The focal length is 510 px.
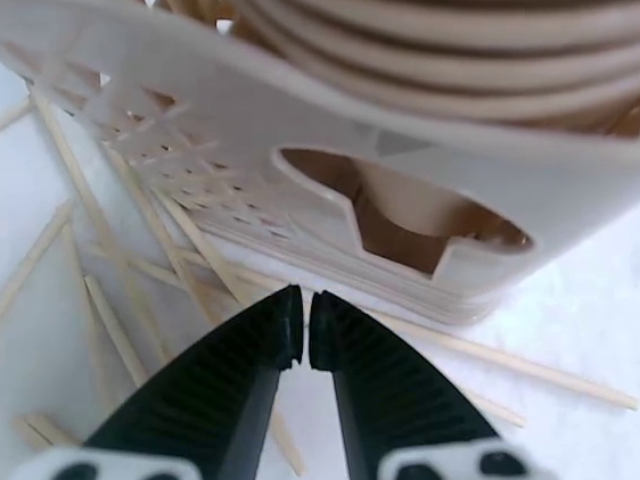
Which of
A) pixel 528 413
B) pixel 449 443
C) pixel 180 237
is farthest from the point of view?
pixel 180 237

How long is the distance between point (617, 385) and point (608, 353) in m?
0.012

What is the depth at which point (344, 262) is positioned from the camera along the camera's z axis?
0.600 ft

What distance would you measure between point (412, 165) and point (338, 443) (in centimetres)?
15.3

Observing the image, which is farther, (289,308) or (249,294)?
(249,294)

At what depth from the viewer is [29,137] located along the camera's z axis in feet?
0.866

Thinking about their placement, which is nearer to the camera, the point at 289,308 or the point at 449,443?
the point at 449,443

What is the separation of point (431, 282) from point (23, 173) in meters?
0.211

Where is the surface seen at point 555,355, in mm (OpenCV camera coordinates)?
(92, 45, 198)

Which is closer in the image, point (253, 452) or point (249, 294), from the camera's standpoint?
point (253, 452)

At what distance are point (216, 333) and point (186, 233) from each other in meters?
0.125

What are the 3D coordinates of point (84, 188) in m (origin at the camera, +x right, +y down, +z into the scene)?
(-0.112, -0.025, 0.251)

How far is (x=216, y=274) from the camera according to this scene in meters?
0.227

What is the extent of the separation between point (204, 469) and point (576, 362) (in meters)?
0.166

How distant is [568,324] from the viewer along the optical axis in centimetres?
20.1

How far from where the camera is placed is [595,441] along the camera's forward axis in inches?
7.39

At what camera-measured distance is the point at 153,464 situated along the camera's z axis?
76 millimetres

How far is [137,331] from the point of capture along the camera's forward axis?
22.6cm

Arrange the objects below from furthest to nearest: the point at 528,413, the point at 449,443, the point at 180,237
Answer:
the point at 180,237 → the point at 528,413 → the point at 449,443

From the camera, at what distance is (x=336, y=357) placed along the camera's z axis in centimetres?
11.8

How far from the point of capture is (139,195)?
24.5cm

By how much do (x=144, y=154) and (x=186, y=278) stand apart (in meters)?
0.096

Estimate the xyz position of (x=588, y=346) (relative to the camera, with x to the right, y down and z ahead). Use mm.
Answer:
(104, 41, 197)
